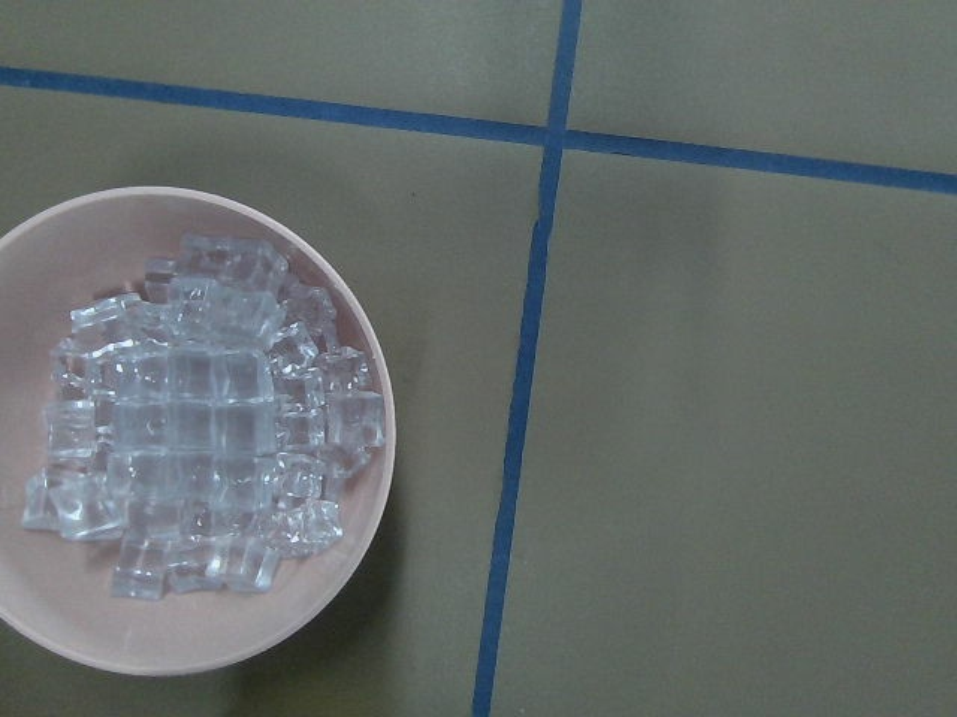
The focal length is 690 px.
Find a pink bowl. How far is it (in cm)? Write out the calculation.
Pixel: (84, 250)
Opposite edges: (198, 191), (198, 671)
Apparent size = 671 - 191 = 480 px
Real size ~ 19.6 cm
Distance = focal length * real size / apparent size = 690 * 19.6 / 480 = 28.2 cm
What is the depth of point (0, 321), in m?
0.31
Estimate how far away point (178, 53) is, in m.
0.38
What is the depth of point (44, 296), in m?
0.32
